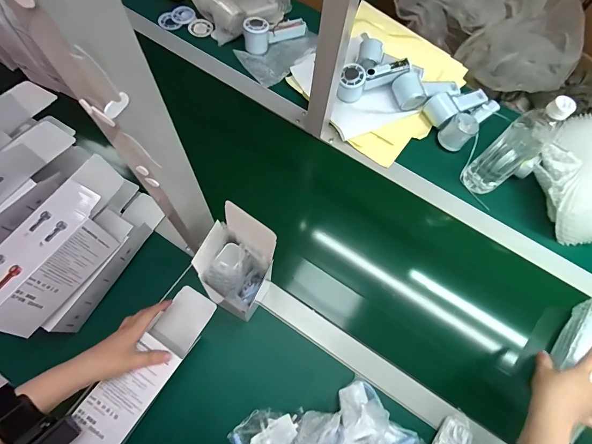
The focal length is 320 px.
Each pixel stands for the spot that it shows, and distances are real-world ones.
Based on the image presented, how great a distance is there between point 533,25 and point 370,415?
1471 millimetres

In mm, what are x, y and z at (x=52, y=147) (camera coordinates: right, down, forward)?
(-403, -124, 535)

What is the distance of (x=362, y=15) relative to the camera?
74.8 cm

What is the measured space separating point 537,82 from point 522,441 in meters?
1.229

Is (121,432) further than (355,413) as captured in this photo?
No

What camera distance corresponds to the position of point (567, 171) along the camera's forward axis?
0.577 m

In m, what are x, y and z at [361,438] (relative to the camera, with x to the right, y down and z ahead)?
(0.089, 0.297, 0.444)

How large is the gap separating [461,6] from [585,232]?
3.432ft

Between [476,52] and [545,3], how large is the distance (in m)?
0.242

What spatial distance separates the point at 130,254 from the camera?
53.2 centimetres

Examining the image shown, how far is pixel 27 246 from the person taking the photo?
0.409 metres

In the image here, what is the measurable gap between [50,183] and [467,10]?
1448mm

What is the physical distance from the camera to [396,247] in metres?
1.223

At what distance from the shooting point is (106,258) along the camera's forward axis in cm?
47.4

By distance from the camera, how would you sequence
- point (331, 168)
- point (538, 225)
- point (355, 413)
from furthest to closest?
1. point (331, 168)
2. point (538, 225)
3. point (355, 413)

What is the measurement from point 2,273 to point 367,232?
1.077m

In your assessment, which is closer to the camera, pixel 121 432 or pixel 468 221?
pixel 121 432

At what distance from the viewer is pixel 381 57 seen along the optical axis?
698mm

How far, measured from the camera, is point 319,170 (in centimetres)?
123.4

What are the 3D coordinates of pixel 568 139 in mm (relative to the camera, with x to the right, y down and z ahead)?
(512, -154, 607)

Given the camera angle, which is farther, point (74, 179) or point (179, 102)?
point (179, 102)

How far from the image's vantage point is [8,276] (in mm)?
393

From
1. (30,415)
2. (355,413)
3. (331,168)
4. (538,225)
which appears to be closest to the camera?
(30,415)
